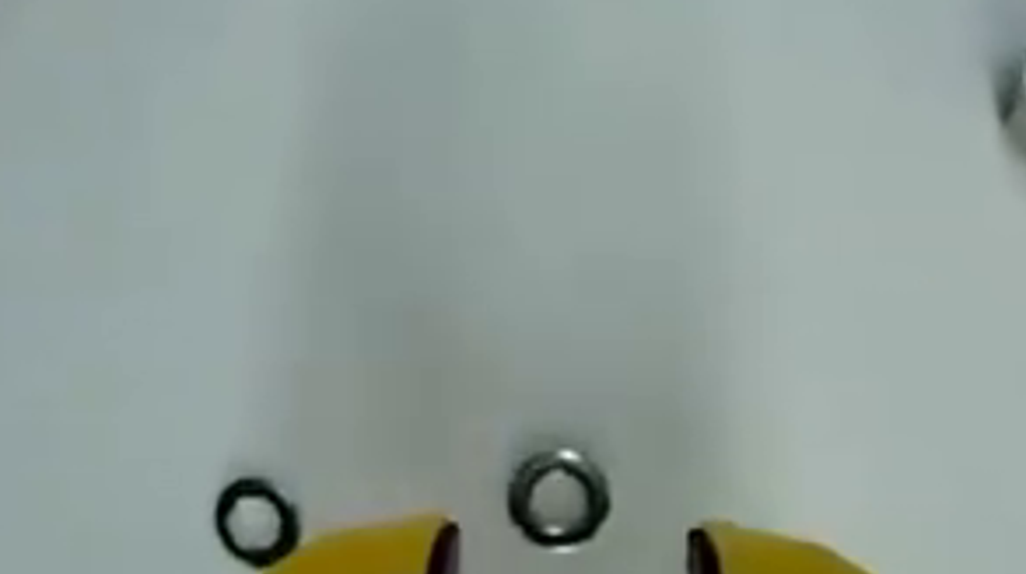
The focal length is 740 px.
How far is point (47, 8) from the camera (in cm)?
17.1
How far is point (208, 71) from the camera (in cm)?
16.2
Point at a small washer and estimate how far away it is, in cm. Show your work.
Position in the image: (551, 470)
Opposite edges: (509, 498), (607, 498)
Size in the image = 607 - 509 = 98 px
Physical size ~ 1.9 cm
Distance from the camera = focal length * physical size / size in the image = 740 * 1.9 / 98 = 14.3 cm
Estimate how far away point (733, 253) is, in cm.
14.7
